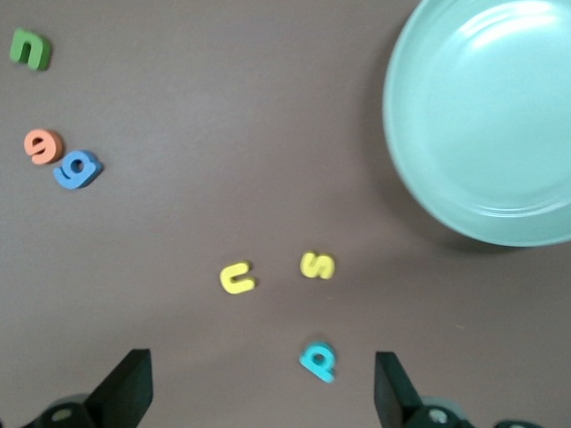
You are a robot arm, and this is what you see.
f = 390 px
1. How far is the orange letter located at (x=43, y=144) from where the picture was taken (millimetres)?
Depth: 302 millimetres.
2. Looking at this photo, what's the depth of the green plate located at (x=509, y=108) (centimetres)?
Maybe 27 centimetres.
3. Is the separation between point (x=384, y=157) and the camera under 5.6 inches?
No
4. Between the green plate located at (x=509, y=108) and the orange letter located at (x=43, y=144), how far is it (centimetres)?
The distance is about 35 centimetres.
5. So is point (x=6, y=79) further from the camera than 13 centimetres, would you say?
Yes
